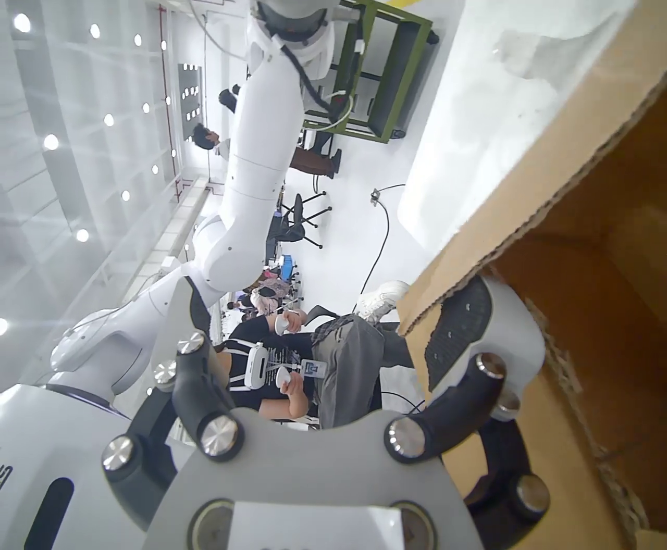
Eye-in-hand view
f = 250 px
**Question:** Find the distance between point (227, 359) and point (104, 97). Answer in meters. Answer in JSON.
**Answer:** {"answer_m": 5.694}

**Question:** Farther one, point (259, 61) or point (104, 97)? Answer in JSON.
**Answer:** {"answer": "point (104, 97)"}

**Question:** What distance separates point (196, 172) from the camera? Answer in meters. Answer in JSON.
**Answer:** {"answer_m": 6.075}

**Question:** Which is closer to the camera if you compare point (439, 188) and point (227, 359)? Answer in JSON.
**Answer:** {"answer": "point (439, 188)"}

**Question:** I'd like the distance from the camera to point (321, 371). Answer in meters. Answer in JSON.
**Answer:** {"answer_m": 1.040}

